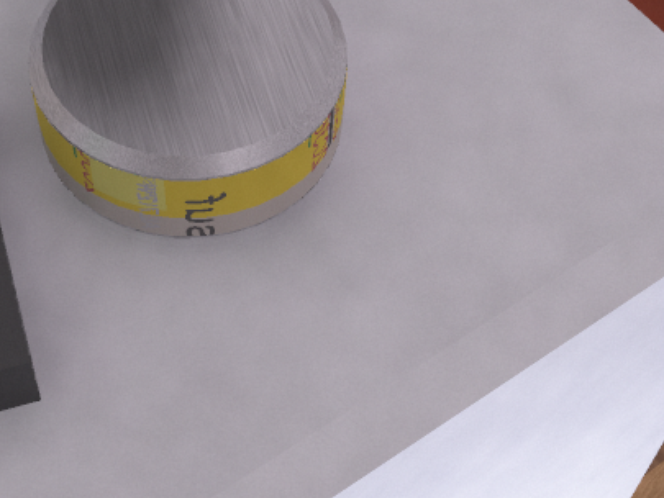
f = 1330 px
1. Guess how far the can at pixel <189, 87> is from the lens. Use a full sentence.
The camera's distance to the can at pixel <189, 87> comes out to 343 millimeters.
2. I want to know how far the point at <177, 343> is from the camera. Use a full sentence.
The distance from the camera to the point at <177, 343> is 342 millimeters.
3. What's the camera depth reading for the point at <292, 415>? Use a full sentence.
The camera sees the point at <292, 415> at a depth of 333 millimeters.
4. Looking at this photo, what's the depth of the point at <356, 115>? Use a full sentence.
The point at <356, 115> appears at a camera distance of 386 millimeters.
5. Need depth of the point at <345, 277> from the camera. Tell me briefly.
The point at <345, 277> is at a depth of 355 millimeters.
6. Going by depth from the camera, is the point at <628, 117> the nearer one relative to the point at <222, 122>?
No.
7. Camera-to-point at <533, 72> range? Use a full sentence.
From the lens, the point at <533, 72> is about 398 millimeters away.
